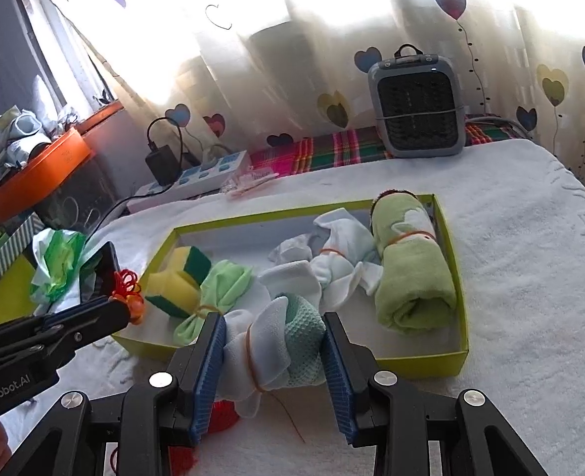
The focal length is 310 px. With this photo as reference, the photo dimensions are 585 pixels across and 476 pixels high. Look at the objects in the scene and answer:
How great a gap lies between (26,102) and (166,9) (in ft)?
1.333

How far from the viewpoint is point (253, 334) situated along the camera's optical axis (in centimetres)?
11.1

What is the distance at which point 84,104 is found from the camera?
578 millimetres

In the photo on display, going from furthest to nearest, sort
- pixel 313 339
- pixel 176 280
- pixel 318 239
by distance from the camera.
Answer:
pixel 318 239, pixel 176 280, pixel 313 339

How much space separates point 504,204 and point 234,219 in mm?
273

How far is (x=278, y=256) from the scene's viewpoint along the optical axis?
273mm

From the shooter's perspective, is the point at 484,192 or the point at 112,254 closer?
the point at 484,192

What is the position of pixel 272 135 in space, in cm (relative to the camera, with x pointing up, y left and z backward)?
(18.6, 3.4, -53.2)

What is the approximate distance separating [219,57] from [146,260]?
12.94 inches

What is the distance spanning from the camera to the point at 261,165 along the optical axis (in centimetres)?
50.8

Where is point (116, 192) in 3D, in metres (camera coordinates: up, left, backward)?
(0.117, 0.441, -0.672)

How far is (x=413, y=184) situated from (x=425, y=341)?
0.653 ft

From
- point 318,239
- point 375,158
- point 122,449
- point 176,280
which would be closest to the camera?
point 122,449

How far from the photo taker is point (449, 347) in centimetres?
16.6

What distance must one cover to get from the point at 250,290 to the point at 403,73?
299 mm

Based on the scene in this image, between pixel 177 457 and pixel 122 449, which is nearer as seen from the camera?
pixel 122 449

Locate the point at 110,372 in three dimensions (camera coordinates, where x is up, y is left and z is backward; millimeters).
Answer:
(-132, 176, -238)

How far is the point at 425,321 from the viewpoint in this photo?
170 millimetres

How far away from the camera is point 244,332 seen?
0.380ft

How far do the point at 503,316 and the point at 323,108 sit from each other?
438mm

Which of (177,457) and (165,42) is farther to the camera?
(165,42)

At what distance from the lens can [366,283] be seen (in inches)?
8.34

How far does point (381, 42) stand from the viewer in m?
0.380
